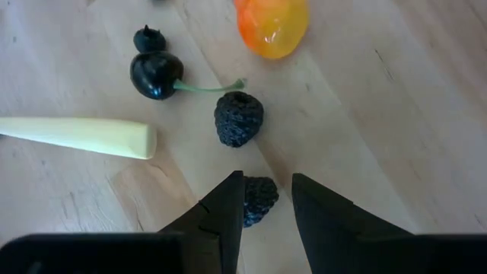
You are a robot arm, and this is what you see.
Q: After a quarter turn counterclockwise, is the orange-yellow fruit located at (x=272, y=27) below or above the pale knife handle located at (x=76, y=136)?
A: above
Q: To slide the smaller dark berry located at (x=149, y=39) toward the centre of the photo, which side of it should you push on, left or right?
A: left
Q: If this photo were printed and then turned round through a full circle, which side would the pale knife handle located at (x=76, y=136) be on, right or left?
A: left
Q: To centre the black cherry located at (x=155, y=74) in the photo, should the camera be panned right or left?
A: left
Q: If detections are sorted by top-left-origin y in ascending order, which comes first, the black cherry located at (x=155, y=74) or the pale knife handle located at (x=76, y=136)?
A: the black cherry
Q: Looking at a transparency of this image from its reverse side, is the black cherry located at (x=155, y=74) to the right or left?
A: right
